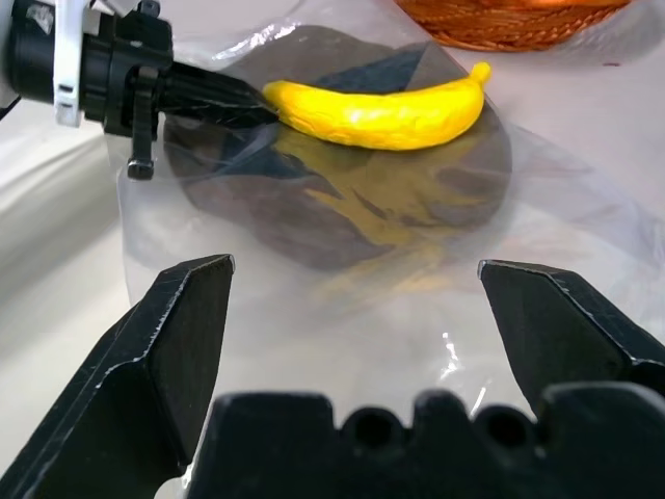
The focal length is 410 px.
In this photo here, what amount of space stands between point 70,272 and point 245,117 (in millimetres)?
137

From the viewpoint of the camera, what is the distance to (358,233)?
229mm

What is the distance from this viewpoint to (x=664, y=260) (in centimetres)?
22.5

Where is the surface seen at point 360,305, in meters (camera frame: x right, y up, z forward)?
(0.016, -0.029, 0.209)

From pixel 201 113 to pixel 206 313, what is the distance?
0.623 feet

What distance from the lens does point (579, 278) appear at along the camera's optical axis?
76 mm

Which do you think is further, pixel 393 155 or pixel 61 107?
pixel 393 155

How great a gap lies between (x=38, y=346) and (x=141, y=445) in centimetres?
18.3

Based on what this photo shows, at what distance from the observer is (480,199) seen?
23.9 cm

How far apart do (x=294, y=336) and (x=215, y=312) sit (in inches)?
4.55

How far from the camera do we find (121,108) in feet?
0.665

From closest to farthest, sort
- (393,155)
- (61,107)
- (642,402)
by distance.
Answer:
1. (642,402)
2. (61,107)
3. (393,155)

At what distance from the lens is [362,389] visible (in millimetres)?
185

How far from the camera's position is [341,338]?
0.200m

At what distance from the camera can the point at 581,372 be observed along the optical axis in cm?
6.8

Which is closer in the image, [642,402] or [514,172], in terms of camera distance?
[642,402]

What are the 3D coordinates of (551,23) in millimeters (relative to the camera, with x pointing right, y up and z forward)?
(176, 177, 320)

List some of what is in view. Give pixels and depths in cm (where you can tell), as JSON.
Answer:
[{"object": "clear plastic bag", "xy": [582, 224]}, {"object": "brown cap", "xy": [343, 197], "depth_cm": 24.3}]
